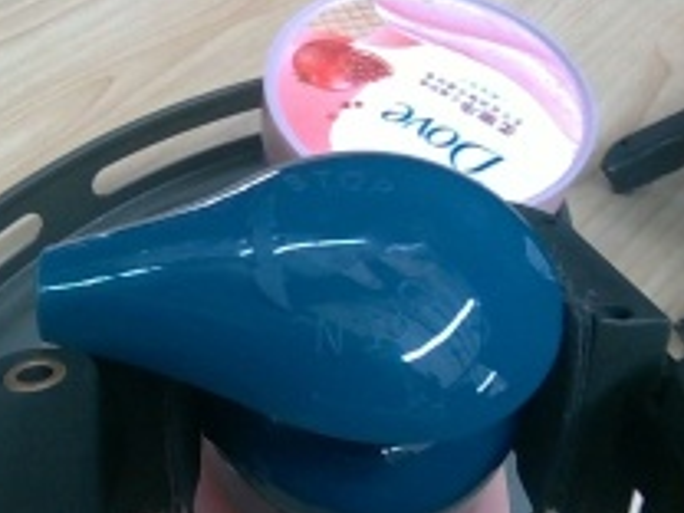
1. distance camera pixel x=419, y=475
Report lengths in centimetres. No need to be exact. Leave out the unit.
7
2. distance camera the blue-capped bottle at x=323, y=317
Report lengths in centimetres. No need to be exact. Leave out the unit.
7
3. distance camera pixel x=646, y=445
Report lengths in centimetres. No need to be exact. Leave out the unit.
8
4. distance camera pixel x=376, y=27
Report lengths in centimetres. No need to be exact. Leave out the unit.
22
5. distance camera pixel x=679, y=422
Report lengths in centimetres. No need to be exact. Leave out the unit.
7
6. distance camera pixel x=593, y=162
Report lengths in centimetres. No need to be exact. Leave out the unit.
30
